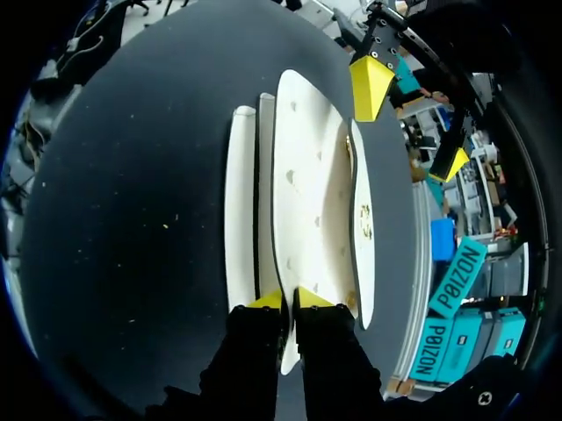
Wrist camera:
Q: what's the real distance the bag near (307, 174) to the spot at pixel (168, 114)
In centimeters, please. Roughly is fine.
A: 13
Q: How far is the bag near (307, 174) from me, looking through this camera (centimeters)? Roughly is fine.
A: 12
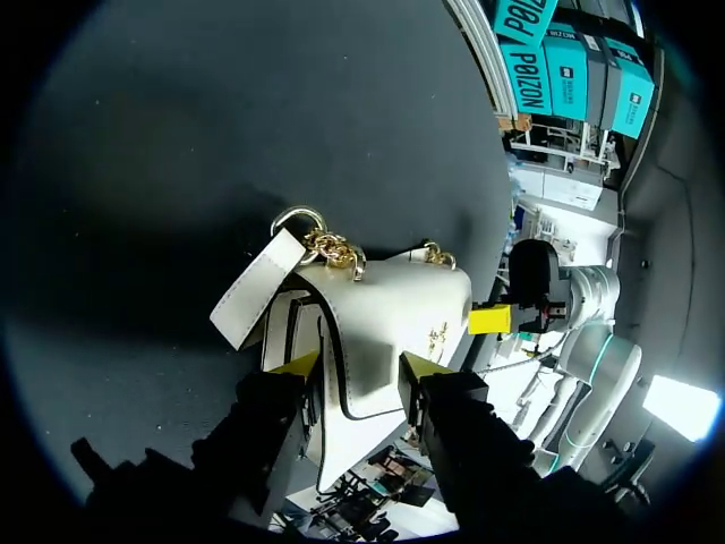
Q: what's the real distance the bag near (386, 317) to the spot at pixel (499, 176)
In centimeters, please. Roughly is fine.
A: 50
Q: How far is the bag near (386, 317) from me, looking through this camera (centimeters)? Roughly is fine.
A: 12
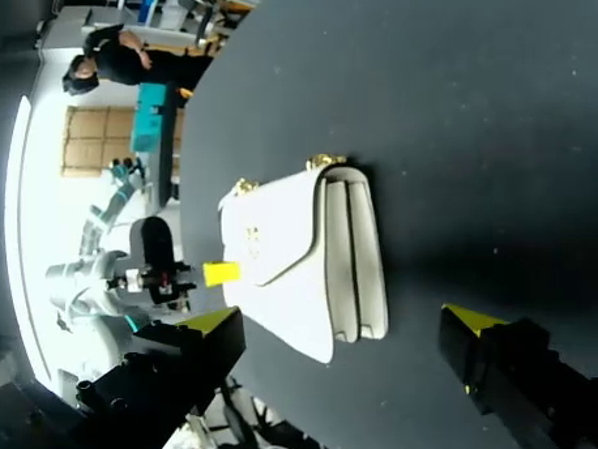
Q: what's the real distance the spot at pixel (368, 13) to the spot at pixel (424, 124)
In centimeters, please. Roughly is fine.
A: 13
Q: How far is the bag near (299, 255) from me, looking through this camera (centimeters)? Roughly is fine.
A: 19
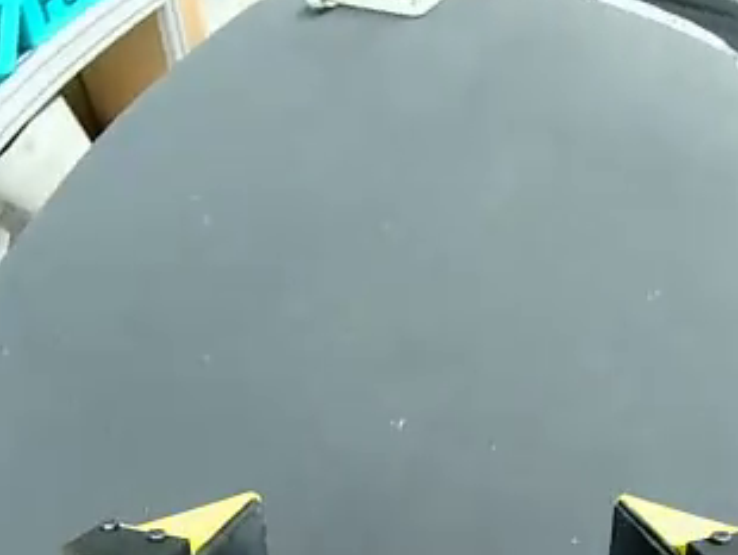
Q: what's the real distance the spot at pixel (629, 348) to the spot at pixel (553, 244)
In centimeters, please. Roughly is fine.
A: 10
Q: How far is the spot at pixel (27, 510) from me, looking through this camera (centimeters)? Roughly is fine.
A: 25
